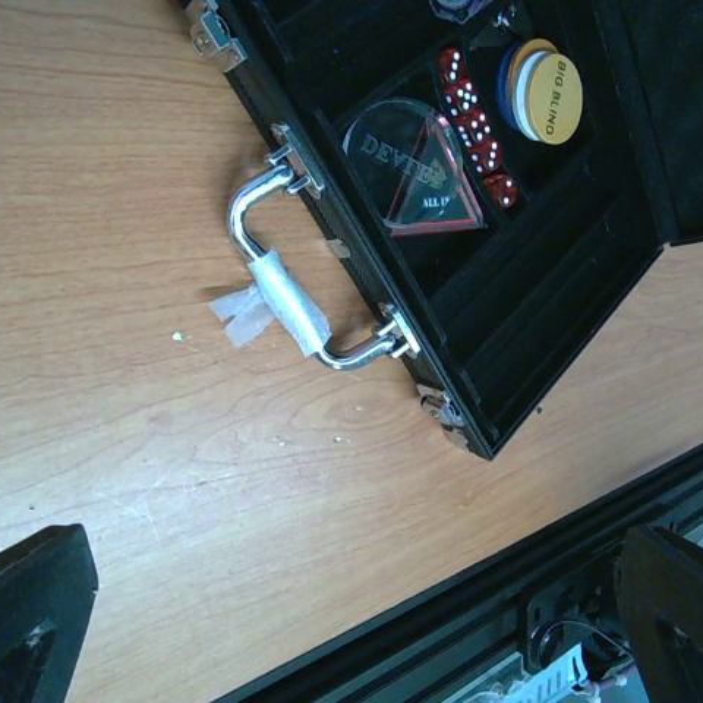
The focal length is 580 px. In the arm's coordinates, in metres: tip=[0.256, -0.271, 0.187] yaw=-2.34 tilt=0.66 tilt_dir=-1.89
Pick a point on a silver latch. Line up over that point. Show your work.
Silver latch: at (213, 40)
Where the gripper would land: (114, 381)
Gap right in the picture ≈ 0.037 m
Gap up in the picture ≈ 0.130 m
Picture right, in the arm's axes = (cos(yaw), sin(yaw)) = (cos(-2.34), sin(-2.34)) = (-0.696, -0.718)
Picture up, in the arm's axes = (-sin(yaw), cos(yaw)) = (0.718, -0.696)
Move = gap right · picture right + gap up · picture up = 0.037 · (-0.696, -0.718) + 0.130 · (0.718, -0.696) = (0.068, -0.117) m
New position = tip + move = (0.256, -0.271) + (0.068, -0.117) = (0.324, -0.388) m
Length of the move = √(0.068² + (-0.117)²) = 0.135 m
Lined up already (within 0.02 m)? 0.135 ≥ 0.02, so no
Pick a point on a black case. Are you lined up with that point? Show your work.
Black case: at (697, 145)
Where the gripper would land: (114, 381)
Gap right in the picture ≈ 0.334 m
Gap up in the picture ≈ 0.118 m
Picture right, in the arm's axes = (cos(yaw), sin(yaw)) = (cos(-2.34), sin(-2.34)) = (-0.696, -0.718)
Picture up, in the arm's axes = (-sin(yaw), cos(yaw)) = (0.718, -0.696)
Move = gap right · picture right + gap up · picture up = 0.334 · (-0.696, -0.718) + 0.118 · (0.718, -0.696) = (-0.148, -0.322) m
New position = tip + move = (0.256, -0.271) + (-0.148, -0.322) = (0.108, -0.593) m
Length of the move = √((-0.148)² + (-0.322)²) = 0.354 m
Lined up (within 0.02 m)? 0.354 ≥ 0.02, so no
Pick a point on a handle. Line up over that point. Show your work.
Handle: at (290, 175)
Where the gripper would land: (114, 381)
Gap right in the picture ≈ 0.070 m
Gap up in the picture ≈ 0.084 m
Picture right, in the arm's axes = (cos(yaw), sin(yaw)) = (cos(-2.34), sin(-2.34)) = (-0.696, -0.718)
Picture up, in the arm's axes = (-sin(yaw), cos(yaw)) = (0.718, -0.696)
Move = gap right · picture right + gap up · picture up = 0.070 · (-0.696, -0.718) + 0.084 · (0.718, -0.696) = (0.012, -0.109) m
New position = tip + move = (0.256, -0.271) + (0.012, -0.109) = (0.268, -0.380) m
Length of the move = √(0.012² + (-0.109)²) = 0.110 m
Lined up already (within 0.02 m)? 0.110 ≥ 0.02, so no
